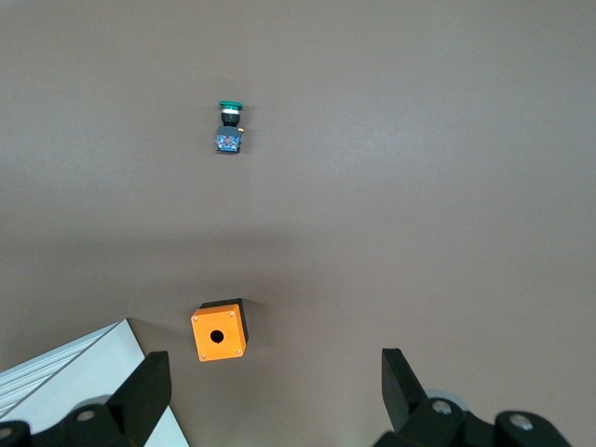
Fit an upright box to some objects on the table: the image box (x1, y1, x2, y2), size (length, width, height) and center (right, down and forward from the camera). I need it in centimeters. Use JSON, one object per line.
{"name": "orange box", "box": [191, 299, 248, 361], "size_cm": [8.4, 7.9, 6.4], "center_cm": [-12.5, 17.2, 60.4]}

